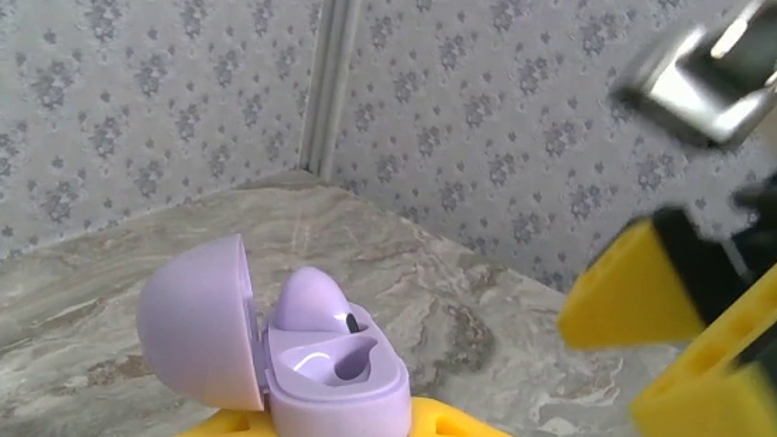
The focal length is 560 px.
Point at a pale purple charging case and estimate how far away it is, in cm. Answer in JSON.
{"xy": [324, 426], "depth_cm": 7.2}
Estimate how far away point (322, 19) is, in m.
0.829
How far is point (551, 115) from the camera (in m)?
0.701
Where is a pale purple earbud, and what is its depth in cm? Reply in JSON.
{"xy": [312, 304], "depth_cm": 9.8}
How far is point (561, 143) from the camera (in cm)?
70.3
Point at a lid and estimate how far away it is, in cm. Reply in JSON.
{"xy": [199, 337], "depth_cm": 7.2}
